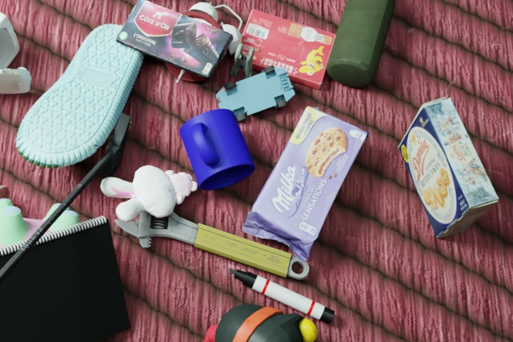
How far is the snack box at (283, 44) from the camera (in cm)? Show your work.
Edges: (241, 35), (327, 62)
Physical size ≈ 13.2 cm
Size in the image = √((327 − 241)² + (62 − 35)²) = 90 px
Focal length ≈ 740 px
Distance = focal length × physical size ÷ size in the image = 740 × 13.2 ÷ 90 = 108.5 cm
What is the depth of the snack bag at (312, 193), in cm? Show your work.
Edges: (335, 117), (276, 240)
Physical size ≈ 18.4 cm
Size in the image = √((335 − 276)² + (240 − 117)²) = 136 px
Distance = focal length × physical size ÷ size in the image = 740 × 18.4 ÷ 136 = 100.1 cm
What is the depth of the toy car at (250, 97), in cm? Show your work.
Edges: (218, 107), (290, 79)
Physical size ≈ 11.0 cm
Size in the image = √((290 − 218)² + (107 − 79)²) = 77 px
Distance = focal length × physical size ÷ size in the image = 740 × 11.0 ÷ 77 = 105.7 cm
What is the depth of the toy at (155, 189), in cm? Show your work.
Edges: (115, 209), (197, 183)
Physical size ≈ 11.3 cm
Size in the image = √((197 − 115)² + (209 − 183)²) = 86 px
Distance = focal length × physical size ÷ size in the image = 740 × 11.3 ÷ 86 = 97.2 cm
